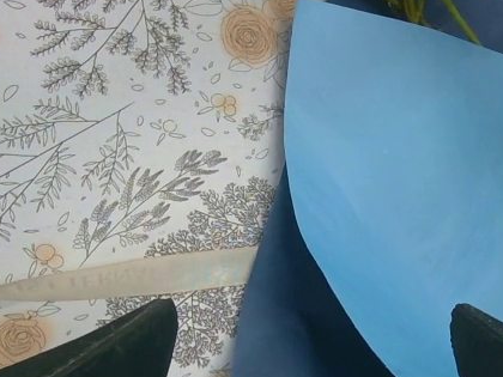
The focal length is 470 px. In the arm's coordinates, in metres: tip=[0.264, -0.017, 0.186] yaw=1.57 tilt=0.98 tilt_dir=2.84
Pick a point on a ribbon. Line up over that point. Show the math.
Ribbon: at (223, 268)
Going straight down, the gripper lands at: (212, 292)
Gap right in the image ≈ 0.007 m
Gap up in the image ≈ 0.015 m
Image right, in the arm's axes = (cos(yaw), sin(yaw)) = (cos(1.57), sin(1.57)) = (0.001, 1.000)
Image up, in the arm's axes = (-sin(yaw), cos(yaw)) = (-1.000, 0.001)
Move = gap right × image right + gap up × image up = 0.007 × (0.001, 1.000) + 0.015 × (-1.000, 0.001) = (-0.015, 0.007) m
Goal = tip + move = (0.264, -0.017) + (-0.015, 0.007) = (0.249, -0.010) m
Distance to move = √((-0.015)² + 0.007²) = 0.017 m
Already lined up (within 0.02 m)? 0.017 < 0.02, so yes
